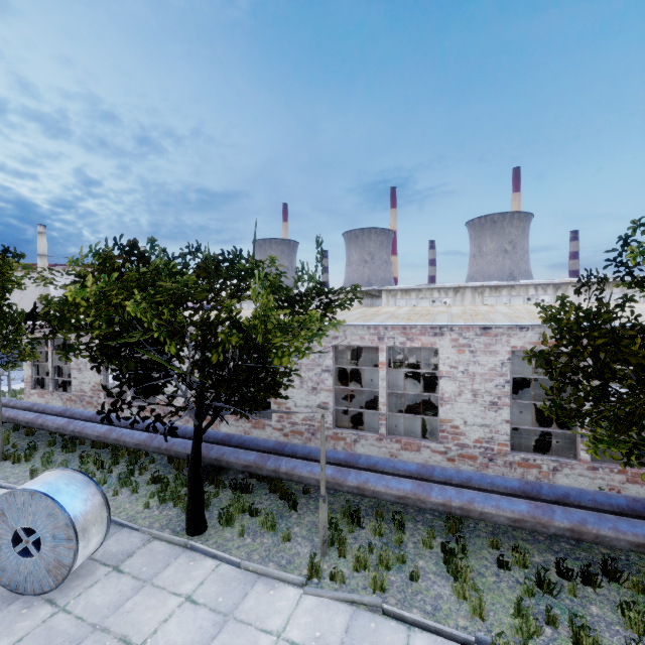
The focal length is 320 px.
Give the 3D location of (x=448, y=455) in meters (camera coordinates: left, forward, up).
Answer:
(-4.08, 10.41, -4.28)

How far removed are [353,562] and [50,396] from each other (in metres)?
19.7

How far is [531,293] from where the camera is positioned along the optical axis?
2848cm

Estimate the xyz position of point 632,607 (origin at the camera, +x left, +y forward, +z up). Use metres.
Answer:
(-5.63, 5.86, -5.18)

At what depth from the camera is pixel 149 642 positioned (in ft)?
17.4

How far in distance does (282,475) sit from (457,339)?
21.8 feet

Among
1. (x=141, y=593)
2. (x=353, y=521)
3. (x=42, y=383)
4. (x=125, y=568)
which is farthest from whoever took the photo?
(x=42, y=383)

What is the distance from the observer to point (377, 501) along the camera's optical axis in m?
9.26

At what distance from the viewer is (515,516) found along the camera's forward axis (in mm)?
6801

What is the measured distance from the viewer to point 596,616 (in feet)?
18.7

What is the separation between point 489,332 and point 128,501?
11.8m

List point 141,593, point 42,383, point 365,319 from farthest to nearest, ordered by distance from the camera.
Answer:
point 42,383
point 365,319
point 141,593

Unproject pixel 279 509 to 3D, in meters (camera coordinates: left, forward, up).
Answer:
(1.18, 8.91, -5.17)

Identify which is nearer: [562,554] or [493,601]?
[493,601]

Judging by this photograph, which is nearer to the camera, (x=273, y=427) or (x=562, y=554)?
(x=562, y=554)

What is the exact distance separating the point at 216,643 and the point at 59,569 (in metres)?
3.43

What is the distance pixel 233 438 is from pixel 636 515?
1047 centimetres

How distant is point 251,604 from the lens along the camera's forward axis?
5992 millimetres

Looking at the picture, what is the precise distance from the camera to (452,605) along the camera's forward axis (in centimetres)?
594

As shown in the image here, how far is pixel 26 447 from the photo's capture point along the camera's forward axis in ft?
43.6

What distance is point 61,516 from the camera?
6.09m

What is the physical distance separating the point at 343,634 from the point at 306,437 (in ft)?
23.0

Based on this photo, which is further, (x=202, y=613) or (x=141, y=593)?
(x=141, y=593)
